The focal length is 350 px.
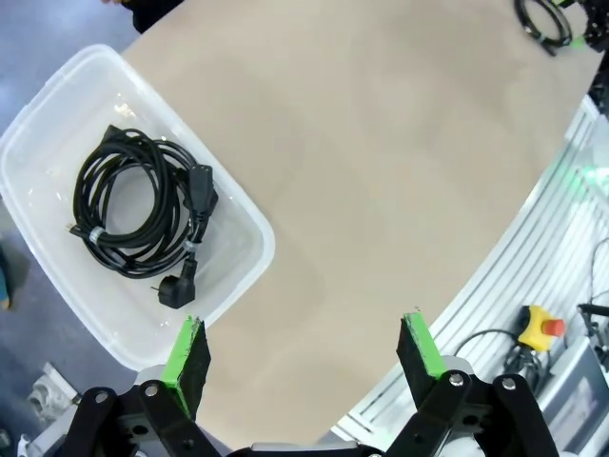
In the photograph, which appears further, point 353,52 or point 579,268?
point 579,268

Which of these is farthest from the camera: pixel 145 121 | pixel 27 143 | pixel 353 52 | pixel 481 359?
pixel 481 359

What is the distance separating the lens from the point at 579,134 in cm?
65.7

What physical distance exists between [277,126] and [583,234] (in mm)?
776

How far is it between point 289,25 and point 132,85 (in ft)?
0.816

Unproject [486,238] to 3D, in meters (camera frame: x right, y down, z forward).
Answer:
(0.273, 0.005, 0.464)

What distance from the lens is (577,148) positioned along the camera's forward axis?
0.655 meters

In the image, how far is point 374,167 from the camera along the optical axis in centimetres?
44.7

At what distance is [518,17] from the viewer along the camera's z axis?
483mm

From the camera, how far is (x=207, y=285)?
418 millimetres

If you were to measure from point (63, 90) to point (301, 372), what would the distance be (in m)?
0.466

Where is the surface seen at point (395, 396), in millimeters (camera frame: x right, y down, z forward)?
(179, 313, 605)

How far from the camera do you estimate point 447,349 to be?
0.613m

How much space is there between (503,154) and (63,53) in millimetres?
1851

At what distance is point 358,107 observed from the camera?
0.445 metres

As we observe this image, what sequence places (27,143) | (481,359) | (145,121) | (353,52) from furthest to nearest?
(481,359) > (353,52) > (145,121) > (27,143)

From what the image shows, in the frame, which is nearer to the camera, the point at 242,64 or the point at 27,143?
the point at 27,143

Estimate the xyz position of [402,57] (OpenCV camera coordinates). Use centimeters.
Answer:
(14.7, -26.4, 45.4)

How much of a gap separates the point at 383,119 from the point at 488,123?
0.182 m

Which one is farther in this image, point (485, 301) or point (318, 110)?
point (485, 301)

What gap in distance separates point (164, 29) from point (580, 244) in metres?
0.977

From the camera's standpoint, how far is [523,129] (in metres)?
0.476

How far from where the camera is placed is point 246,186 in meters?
0.428
